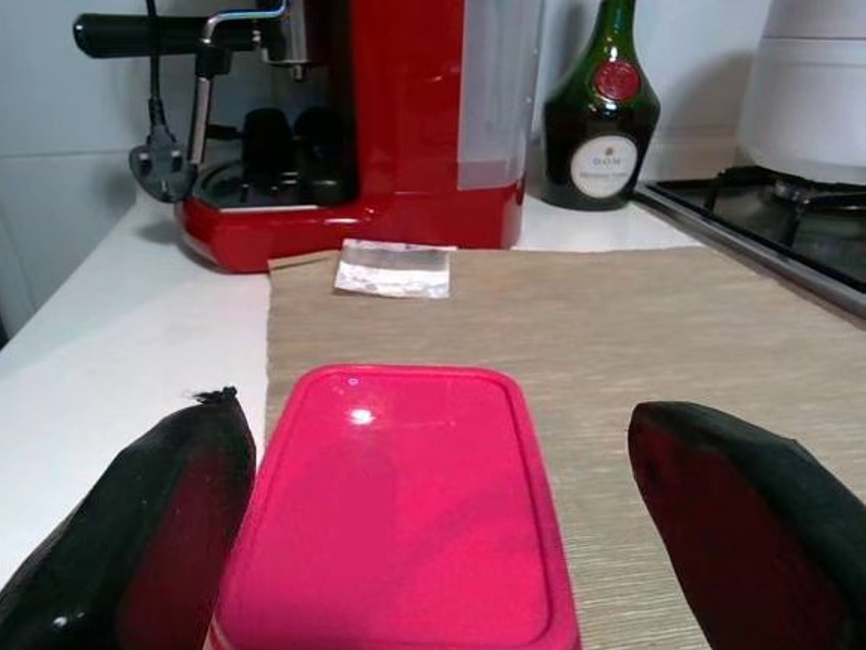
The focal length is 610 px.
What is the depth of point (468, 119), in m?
0.397
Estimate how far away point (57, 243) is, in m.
0.608
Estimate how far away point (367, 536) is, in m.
0.122
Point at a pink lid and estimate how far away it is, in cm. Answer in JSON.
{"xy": [397, 568], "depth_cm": 11.6}
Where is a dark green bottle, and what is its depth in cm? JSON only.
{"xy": [601, 116], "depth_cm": 51.1}
